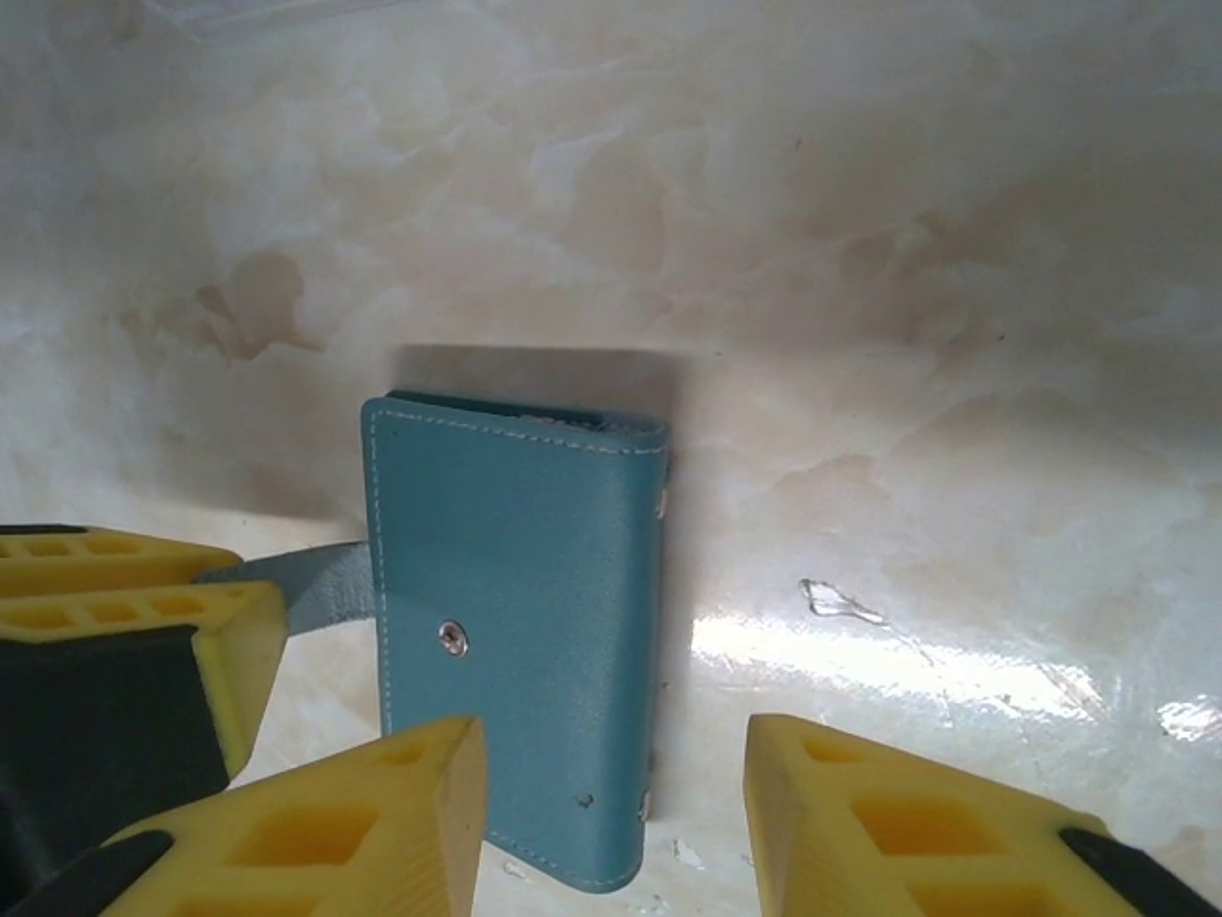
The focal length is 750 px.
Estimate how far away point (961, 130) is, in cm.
12.3
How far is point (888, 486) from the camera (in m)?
0.14
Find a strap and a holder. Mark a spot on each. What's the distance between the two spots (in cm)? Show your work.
Strap: pixel (327, 583), depth ≈ 18.0 cm
Holder: pixel (518, 652), depth ≈ 16.1 cm
Difference in the image plane ≈ 5.0 cm
Depth difference = 18.0 - 16.1 = 1.9 cm
Total distance = √(difference in the image plane² + depth difference²) = √(5.0² + 1.9²) = 5.3 cm
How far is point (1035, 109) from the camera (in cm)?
11.8
